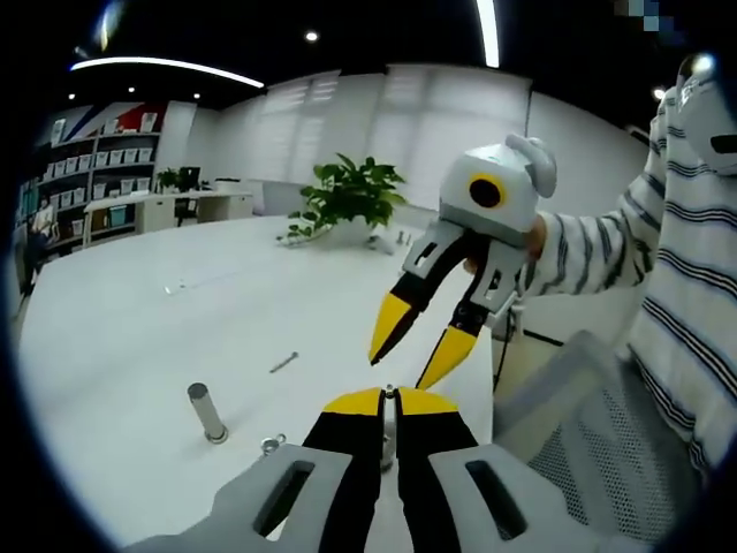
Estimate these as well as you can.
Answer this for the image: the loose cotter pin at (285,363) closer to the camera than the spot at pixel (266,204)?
Yes.

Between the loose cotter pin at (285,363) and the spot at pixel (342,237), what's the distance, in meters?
0.698 m.

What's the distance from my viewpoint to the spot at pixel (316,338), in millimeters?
359 mm.

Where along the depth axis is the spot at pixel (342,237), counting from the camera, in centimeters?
92.9 cm.

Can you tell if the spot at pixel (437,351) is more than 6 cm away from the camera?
Yes.

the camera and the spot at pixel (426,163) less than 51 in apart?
No.

